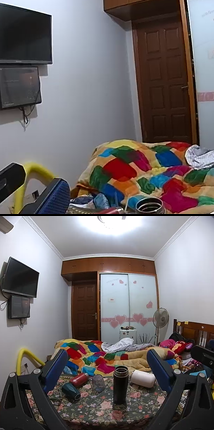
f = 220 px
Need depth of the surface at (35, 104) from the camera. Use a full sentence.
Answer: The z-distance from the camera to the surface at (35, 104) is 1.74 m.
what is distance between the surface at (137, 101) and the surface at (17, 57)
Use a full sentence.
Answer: The real-world distance between the surface at (137, 101) and the surface at (17, 57) is approximately 2.17 m.
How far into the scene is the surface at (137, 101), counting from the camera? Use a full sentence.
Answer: The depth of the surface at (137, 101) is 3.32 m.
